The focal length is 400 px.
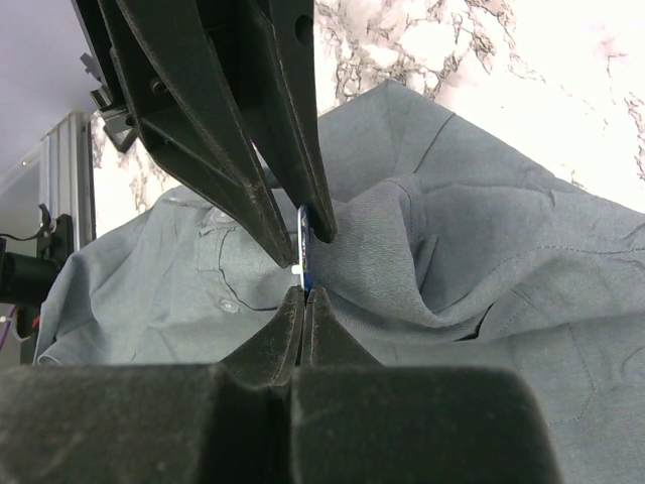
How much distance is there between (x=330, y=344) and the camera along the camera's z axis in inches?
3.55

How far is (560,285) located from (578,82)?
157mm

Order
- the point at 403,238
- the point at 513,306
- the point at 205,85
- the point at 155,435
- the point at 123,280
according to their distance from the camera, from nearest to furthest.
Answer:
the point at 155,435, the point at 205,85, the point at 403,238, the point at 513,306, the point at 123,280

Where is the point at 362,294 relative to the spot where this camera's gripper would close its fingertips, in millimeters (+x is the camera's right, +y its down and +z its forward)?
(23, 3, 29)

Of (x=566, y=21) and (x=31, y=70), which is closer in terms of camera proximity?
(x=566, y=21)

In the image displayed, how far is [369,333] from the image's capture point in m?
0.188

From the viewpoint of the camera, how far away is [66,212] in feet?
1.858

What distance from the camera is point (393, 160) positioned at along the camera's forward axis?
321 millimetres

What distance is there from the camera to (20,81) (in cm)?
56.6

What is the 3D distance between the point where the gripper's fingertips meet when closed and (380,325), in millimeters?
53

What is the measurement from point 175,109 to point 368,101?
0.766 feet

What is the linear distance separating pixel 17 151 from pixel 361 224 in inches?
29.20

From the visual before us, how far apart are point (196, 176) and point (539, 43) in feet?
0.912

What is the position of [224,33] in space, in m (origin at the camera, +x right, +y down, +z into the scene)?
(-0.036, -0.074, 0.138)

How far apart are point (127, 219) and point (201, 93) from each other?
42.7cm

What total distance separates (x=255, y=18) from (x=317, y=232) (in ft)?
0.266

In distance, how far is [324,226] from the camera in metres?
0.161

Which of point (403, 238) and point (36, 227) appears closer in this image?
point (403, 238)

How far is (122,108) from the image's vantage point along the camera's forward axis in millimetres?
158

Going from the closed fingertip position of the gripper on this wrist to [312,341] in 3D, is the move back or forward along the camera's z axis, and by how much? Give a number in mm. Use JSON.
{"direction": "back", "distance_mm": 57}

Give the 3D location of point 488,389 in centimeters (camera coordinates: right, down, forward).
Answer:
(1.4, 1.2, 3.3)

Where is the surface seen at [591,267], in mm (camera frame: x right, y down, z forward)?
(137, 12, 202)

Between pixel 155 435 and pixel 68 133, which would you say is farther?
pixel 68 133

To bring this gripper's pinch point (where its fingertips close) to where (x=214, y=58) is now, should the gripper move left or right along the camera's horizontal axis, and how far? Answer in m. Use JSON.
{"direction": "left", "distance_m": 0.028}

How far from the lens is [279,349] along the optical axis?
3.45 inches

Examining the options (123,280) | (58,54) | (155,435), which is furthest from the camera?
(58,54)

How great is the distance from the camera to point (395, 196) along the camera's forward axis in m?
0.203
